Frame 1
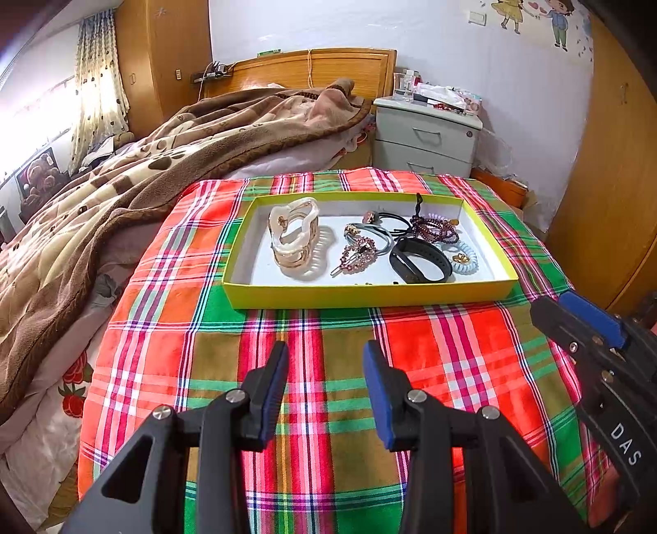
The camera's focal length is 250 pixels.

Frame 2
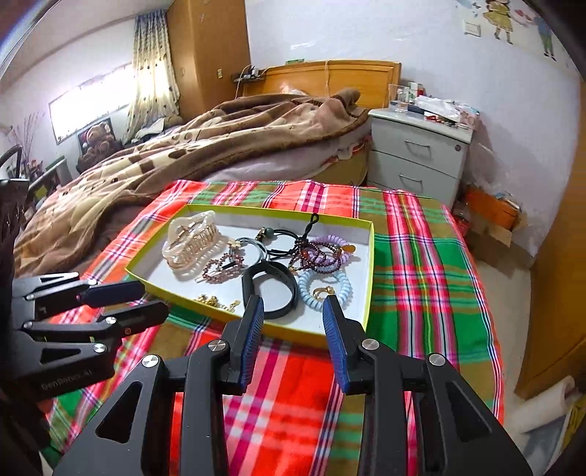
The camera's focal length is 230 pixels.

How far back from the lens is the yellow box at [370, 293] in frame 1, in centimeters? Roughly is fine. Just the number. 20
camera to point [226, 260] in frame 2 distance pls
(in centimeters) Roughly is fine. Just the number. 27
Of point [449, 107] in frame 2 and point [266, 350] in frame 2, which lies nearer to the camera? point [266, 350] in frame 2
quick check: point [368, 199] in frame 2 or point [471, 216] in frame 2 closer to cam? point [368, 199] in frame 2
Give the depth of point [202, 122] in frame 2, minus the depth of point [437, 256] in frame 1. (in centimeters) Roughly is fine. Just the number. 90
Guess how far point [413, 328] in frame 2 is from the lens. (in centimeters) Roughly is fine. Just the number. 18
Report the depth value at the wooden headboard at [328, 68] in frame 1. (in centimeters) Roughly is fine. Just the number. 100
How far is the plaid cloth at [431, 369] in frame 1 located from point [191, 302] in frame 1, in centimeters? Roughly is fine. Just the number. 23
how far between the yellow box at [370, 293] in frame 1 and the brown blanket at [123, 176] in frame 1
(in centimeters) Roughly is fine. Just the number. 85
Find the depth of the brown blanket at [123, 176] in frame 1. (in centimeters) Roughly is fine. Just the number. 57
